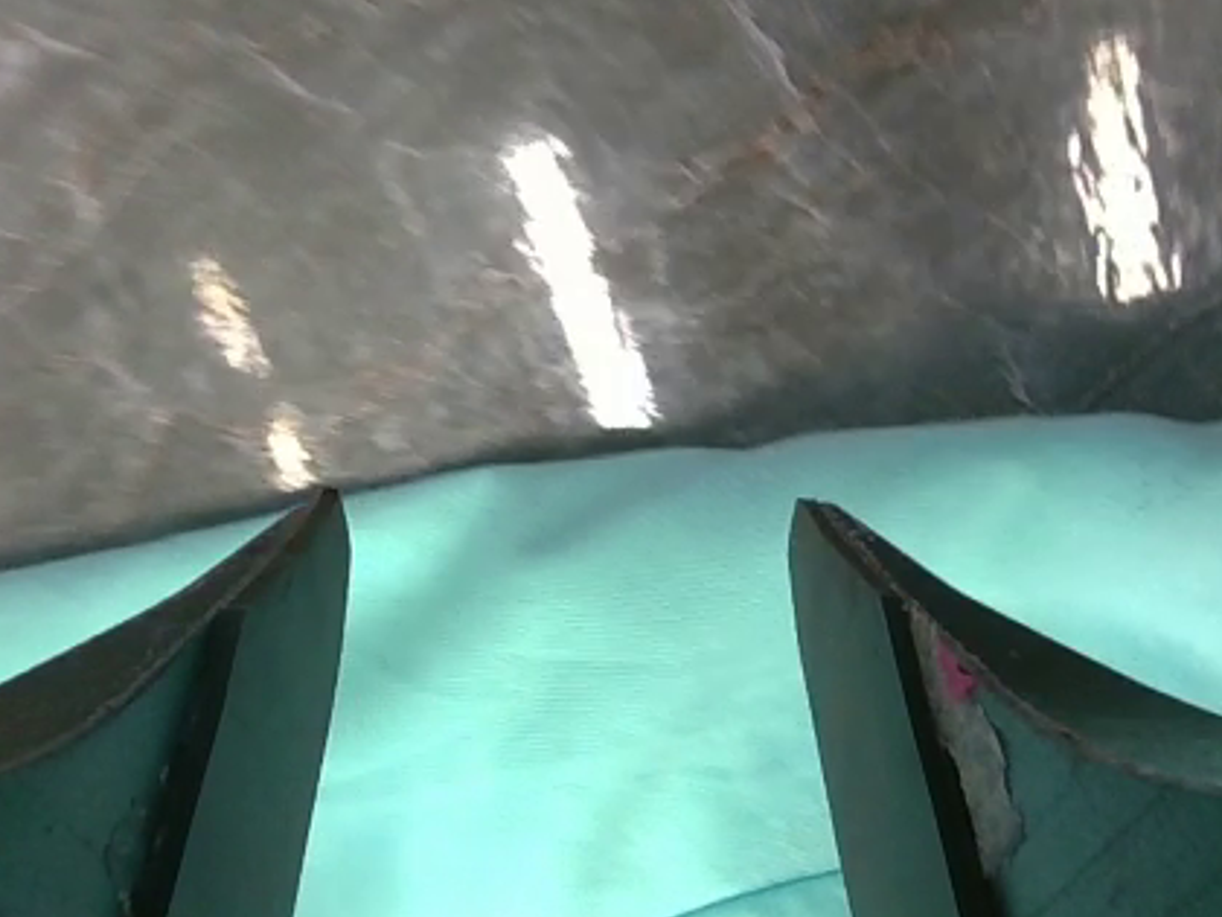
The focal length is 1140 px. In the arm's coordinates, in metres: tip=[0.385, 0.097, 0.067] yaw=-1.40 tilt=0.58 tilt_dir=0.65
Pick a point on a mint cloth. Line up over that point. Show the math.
Mint cloth: pixel (571, 860)
Going straight down, the gripper lands at: (666, 372)
Error right in the picture ≈ -0.012 m
Error up in the picture ≈ -0.094 m
Picture right, in the arm's axes = (cos(yaw), sin(yaw)) = (cos(-1.40), sin(-1.40)) = (0.170, -0.985)
Picture up, in the arm's axes = (-sin(yaw), cos(yaw)) = (0.985, 0.170)
Move = error right × picture right + error up × picture up = -0.012 × (0.170, -0.985) + (-0.094) × (0.985, 0.170) = (-0.095, -0.004) m
Goal = tip + move = (0.385, 0.097) + (-0.095, -0.004) = (0.290, 0.093) m
Distance to move = √((-0.095)² + (-0.004)²) = 0.095 m
Lined up already (within 0.02 m)? 0.095 ≥ 0.02, so no
